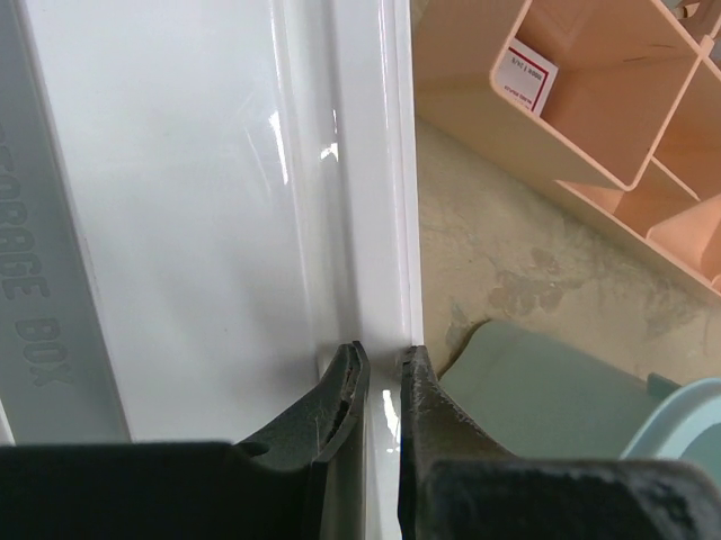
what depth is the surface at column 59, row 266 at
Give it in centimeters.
~14.1 centimeters
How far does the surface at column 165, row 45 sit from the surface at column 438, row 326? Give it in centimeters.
~20.1 centimeters
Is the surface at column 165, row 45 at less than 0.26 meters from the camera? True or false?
True
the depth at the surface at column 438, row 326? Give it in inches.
~11.0 inches
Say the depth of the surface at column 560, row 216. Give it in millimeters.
~288 millimeters
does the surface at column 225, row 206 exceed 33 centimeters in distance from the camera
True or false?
False
